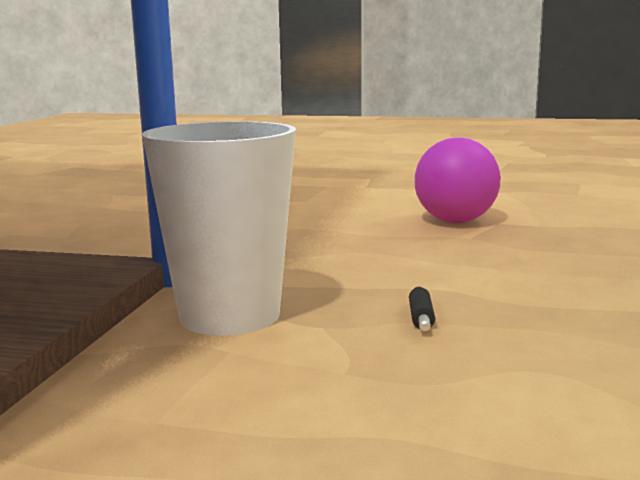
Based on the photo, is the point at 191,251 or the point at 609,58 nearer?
the point at 191,251

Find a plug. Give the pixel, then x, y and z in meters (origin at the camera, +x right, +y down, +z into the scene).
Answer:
[421,308], at (0.052, 0.035, 0.381)

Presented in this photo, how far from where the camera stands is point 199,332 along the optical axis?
38.4 centimetres

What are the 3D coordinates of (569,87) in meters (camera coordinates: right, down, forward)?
(0.775, -0.473, 2.316)

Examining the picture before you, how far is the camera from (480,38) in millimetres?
3328

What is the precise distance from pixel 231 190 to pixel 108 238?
0.24 m

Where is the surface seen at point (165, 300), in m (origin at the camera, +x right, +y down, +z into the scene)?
(-0.090, 0.035, 0.432)

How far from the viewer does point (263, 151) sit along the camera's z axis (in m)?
0.35

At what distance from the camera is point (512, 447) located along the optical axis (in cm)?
27.6

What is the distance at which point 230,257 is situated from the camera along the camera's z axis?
365 millimetres

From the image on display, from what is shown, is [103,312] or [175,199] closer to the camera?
[175,199]

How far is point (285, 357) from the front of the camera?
1.164 ft

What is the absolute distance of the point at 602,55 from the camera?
2268 millimetres

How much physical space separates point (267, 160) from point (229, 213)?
31 mm

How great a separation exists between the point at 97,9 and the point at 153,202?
99.51 inches

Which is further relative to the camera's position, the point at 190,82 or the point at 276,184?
the point at 190,82

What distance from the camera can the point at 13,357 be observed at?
32.4 cm

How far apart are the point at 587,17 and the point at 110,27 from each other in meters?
1.66
